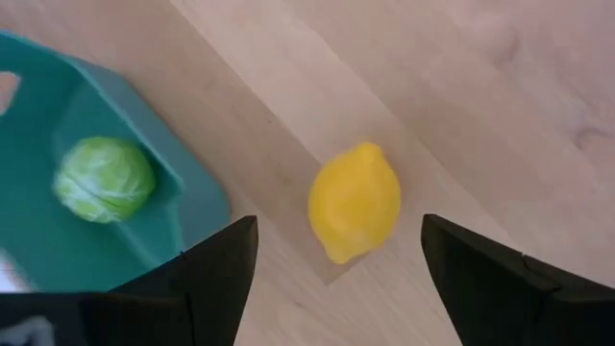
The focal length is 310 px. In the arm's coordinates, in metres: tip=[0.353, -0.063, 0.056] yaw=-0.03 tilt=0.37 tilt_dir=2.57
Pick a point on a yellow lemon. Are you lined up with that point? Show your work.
Yellow lemon: pixel (356, 193)
Spot straight below the gripper: (353, 206)
Gap right in the image ≈ 0.001 m
Gap up in the image ≈ 0.006 m
Image right, in the arm's axes = (cos(yaw), sin(yaw)) = (cos(-0.03), sin(-0.03)) = (1.000, -0.030)
Image up, in the arm's axes = (-sin(yaw), cos(yaw)) = (0.030, 1.000)
Move = gap right × image right + gap up × image up = 0.001 × (1.000, -0.030) + 0.006 × (0.030, 1.000) = (0.001, 0.006) m
Goal = tip + move = (0.353, -0.063) + (0.001, 0.006) = (0.354, -0.057) m
Distance to move = √(0.001² + 0.006²) = 0.006 m
Lined up (within 0.02 m)? 0.006 < 0.02, so yes
